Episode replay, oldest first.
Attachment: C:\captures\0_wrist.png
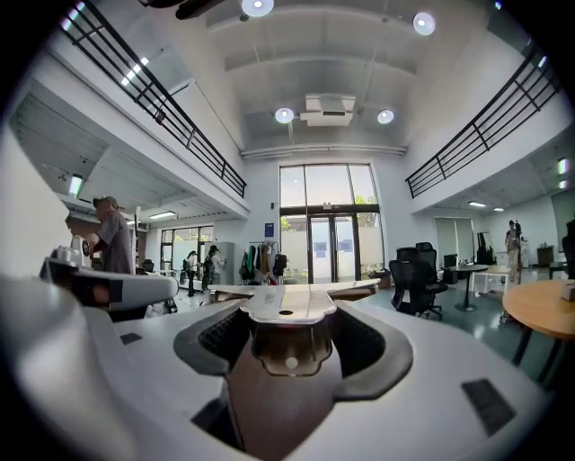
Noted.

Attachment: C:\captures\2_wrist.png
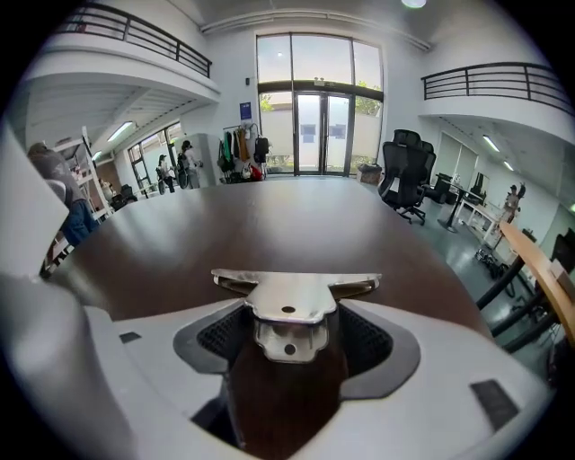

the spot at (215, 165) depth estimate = 3.36 m.
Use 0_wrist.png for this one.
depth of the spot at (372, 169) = 4.25 m.
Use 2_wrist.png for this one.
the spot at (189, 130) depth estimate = 2.75 m.
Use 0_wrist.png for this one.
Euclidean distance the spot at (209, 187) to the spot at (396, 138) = 6.49 m.
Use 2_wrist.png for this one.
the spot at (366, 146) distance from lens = 3.30 m.
